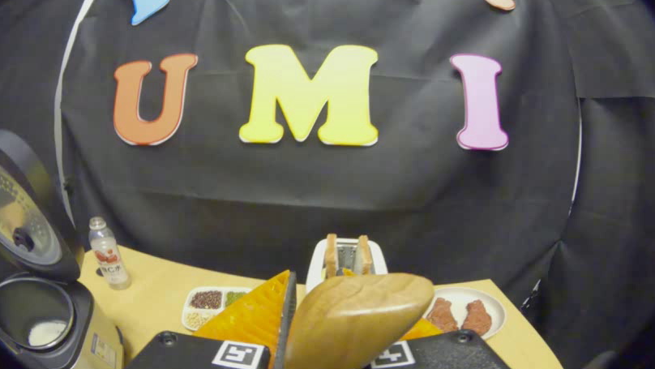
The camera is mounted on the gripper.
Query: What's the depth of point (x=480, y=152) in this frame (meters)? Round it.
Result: 0.62 meters
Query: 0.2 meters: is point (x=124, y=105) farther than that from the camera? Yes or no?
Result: Yes
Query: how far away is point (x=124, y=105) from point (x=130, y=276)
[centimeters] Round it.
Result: 54 centimeters
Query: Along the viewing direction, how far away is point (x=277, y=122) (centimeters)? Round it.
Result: 64 centimeters
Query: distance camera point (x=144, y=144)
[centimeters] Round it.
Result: 60 centimeters
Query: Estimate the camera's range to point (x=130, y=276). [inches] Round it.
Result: 19 inches
